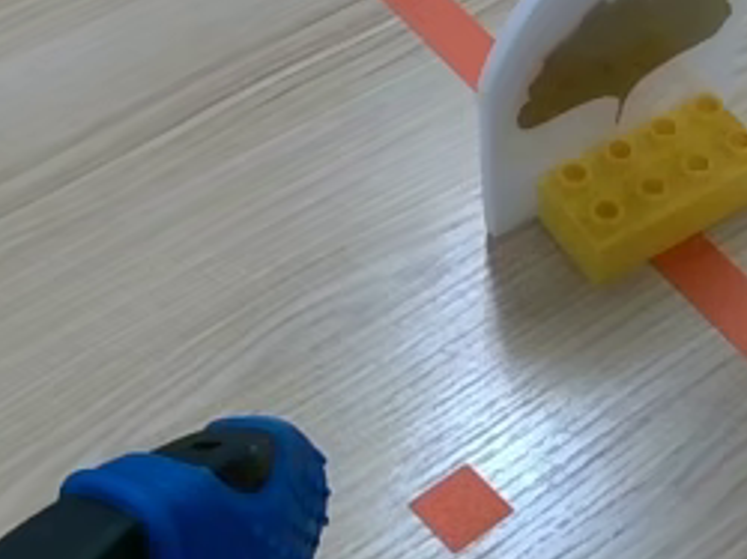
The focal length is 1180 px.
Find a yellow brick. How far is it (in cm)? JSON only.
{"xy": [628, 201], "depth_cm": 33.0}
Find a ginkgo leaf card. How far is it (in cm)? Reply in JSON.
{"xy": [614, 141], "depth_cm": 33.7}
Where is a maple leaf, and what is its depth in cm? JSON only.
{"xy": [661, 16], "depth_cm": 31.6}
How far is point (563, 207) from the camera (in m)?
0.331
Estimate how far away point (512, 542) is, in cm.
29.9
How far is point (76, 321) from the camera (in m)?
0.337
